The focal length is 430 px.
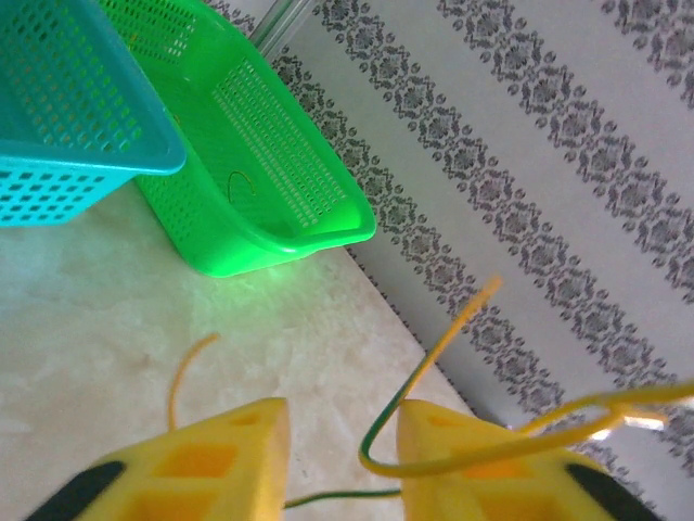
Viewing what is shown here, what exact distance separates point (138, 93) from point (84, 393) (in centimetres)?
20.8

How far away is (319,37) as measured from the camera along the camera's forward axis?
670mm

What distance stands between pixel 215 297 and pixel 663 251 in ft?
1.83

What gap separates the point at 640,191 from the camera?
0.54m

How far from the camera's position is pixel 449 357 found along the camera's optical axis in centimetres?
69.5

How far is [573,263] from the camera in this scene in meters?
0.59

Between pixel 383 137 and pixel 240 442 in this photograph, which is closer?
pixel 240 442

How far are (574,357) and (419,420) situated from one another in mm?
641

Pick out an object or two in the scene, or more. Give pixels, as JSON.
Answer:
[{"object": "yellow-tan cable", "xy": [445, 343]}]

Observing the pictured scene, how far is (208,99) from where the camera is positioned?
587 millimetres

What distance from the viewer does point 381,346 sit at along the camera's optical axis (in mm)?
547

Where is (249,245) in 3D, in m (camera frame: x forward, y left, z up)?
(0.336, 0.071, 0.014)

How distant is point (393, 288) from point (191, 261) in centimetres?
40.0

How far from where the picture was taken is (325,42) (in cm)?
66.7

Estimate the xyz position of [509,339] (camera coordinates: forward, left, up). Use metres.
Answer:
(0.650, -0.259, -0.115)

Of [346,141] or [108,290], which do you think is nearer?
[108,290]

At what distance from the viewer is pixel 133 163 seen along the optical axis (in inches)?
10.01

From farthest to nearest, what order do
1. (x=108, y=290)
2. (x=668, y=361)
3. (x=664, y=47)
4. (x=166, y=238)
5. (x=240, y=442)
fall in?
(x=668, y=361), (x=664, y=47), (x=166, y=238), (x=108, y=290), (x=240, y=442)
